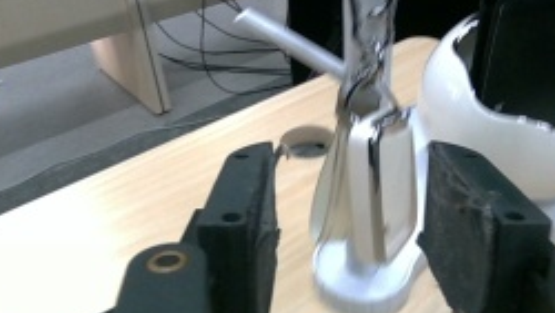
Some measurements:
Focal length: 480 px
Input: Could you check which is nearer to the camera, the point at <547, 294> or the point at <431, 296>?
Output: the point at <547, 294>
Input: Quick one: depth of the point at <438, 83>?
Output: approx. 0.288 m
Input: Judge whether the point at <136, 280> lies more than 0.04 m away from the camera.
Output: yes
Input: Of the point at <385, 238> and the point at <203, 194>, is the latter farther from the camera?
Output: yes
Input: Depth of the point at <231, 285> from the viewer?
Output: approx. 0.076 m
